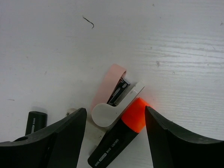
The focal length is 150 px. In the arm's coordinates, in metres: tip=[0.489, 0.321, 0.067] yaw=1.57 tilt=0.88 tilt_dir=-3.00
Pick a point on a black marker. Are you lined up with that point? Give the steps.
Black marker: at (34, 122)
Going straight down, the gripper lands at: (116, 109)
Gap right in the picture: about -0.111 m
Gap up in the picture: about -0.020 m
Picture right, in the arm's axes = (cos(yaw), sin(yaw)) = (cos(1.57), sin(1.57)) = (0.001, 1.000)
Picture up, in the arm's axes = (-sin(yaw), cos(yaw)) = (-1.000, 0.001)
Move = gap right * picture right + gap up * picture up = -0.111 * (0.001, 1.000) + (-0.020) * (-1.000, 0.001) = (0.020, -0.111) m
Goal = tip + move = (0.489, 0.321) + (0.020, -0.111) = (0.509, 0.210) m
Distance to move = sqrt(0.020^2 + (-0.111)^2) = 0.113 m
Lined up (within 0.02 m)? 0.113 >= 0.02, so no
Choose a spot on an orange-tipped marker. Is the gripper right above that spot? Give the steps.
Orange-tipped marker: at (120, 138)
Going straight down, the gripper lands at: (116, 109)
Gap right in the picture: about 0.001 m
Gap up in the picture: about -0.035 m
Picture right, in the arm's axes = (cos(yaw), sin(yaw)) = (cos(1.57), sin(1.57)) = (0.001, 1.000)
Picture up, in the arm's axes = (-sin(yaw), cos(yaw)) = (-1.000, 0.001)
Move = gap right * picture right + gap up * picture up = 0.001 * (0.001, 1.000) + (-0.035) * (-1.000, 0.001) = (0.035, 0.001) m
Goal = tip + move = (0.489, 0.321) + (0.035, 0.001) = (0.524, 0.322) m
Distance to move = sqrt(0.035^2 + 0.001^2) = 0.035 m
Lined up (within 0.02 m)? 0.035 >= 0.02, so no
